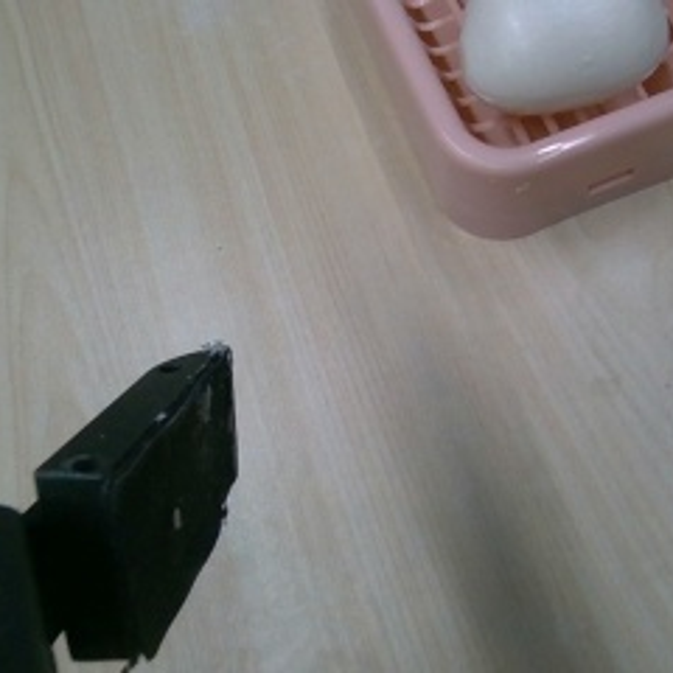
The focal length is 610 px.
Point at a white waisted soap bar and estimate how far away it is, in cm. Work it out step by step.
Location: (553, 51)
Endpoints: (464, 56), (660, 56)
Span in the image = 660 − 464 = 196 px
Real span ≈ 4.7 cm
Depth = focal length × real span / span in the image = 610 × 4.7 / 196 = 14.6 cm
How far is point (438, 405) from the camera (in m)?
0.166
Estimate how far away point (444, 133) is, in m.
0.152
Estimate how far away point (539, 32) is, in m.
0.141
